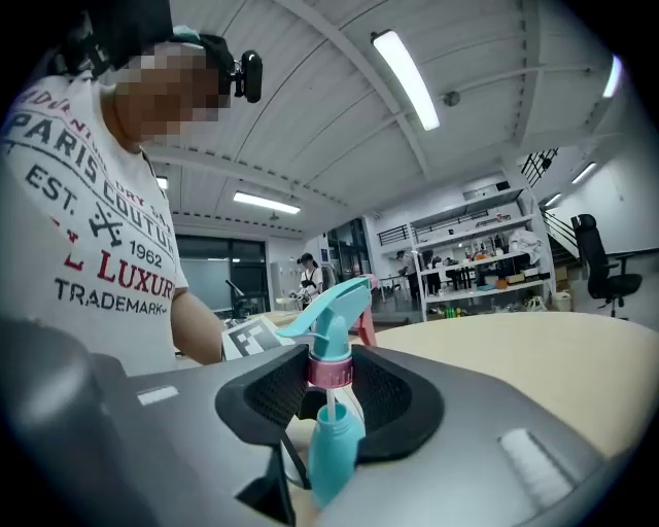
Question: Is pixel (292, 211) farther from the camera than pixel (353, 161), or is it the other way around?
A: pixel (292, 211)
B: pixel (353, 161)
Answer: A

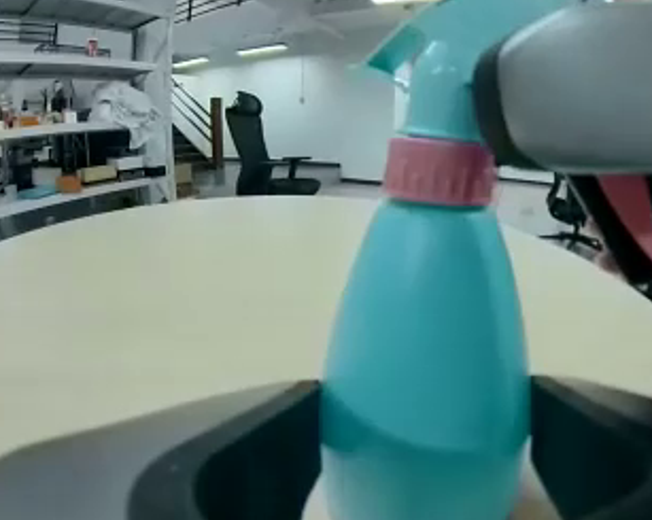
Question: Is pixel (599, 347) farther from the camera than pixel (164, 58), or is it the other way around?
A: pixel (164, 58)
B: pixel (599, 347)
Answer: A

